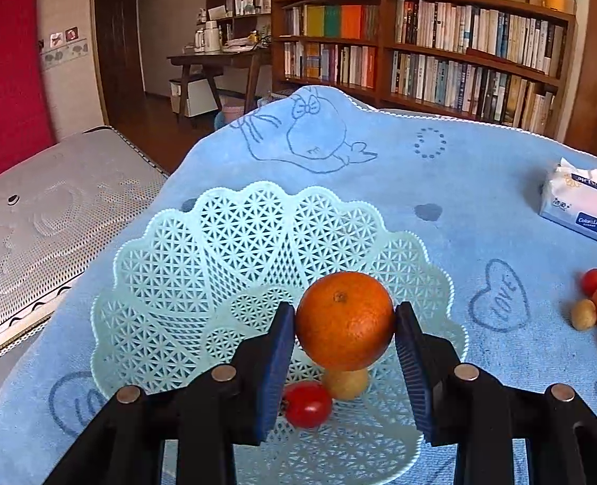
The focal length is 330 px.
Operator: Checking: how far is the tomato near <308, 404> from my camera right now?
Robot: 162 mm.
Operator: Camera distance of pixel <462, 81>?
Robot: 1116 mm.
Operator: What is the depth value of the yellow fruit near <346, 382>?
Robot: 169 mm.
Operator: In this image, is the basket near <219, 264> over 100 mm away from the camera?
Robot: Yes.
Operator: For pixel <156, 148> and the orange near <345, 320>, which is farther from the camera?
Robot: Pixel <156, 148>.
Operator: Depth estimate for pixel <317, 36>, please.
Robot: 1573 mm.
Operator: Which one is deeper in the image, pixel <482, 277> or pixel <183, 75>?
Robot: Pixel <183, 75>.
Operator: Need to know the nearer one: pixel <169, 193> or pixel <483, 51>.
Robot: Pixel <169, 193>.
